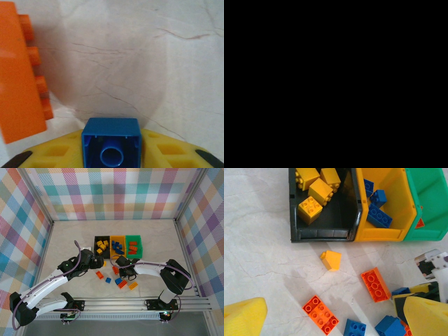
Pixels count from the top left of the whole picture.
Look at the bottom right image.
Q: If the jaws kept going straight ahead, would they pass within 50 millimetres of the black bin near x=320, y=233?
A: Yes
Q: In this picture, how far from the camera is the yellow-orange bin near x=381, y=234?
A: Approximately 284 millimetres
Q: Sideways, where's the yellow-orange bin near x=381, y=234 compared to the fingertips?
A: 98 millimetres to the right
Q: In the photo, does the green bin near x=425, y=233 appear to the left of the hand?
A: No
